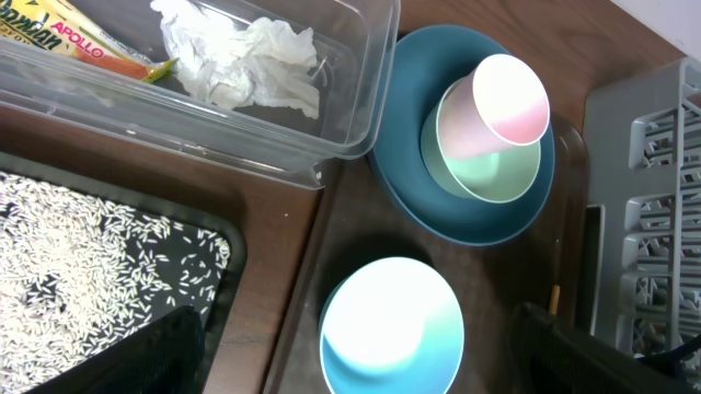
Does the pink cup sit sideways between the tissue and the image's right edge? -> yes
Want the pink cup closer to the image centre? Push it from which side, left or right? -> right
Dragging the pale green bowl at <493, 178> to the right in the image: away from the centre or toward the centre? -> away from the centre
